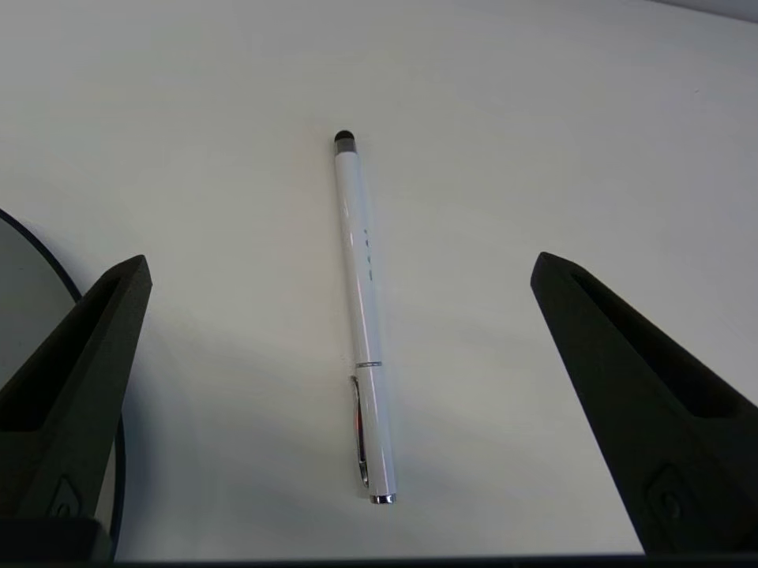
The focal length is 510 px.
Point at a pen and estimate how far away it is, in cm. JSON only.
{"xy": [367, 379], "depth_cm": 19.2}
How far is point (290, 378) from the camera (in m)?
0.20
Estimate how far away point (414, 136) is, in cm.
21.8
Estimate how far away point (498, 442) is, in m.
0.19
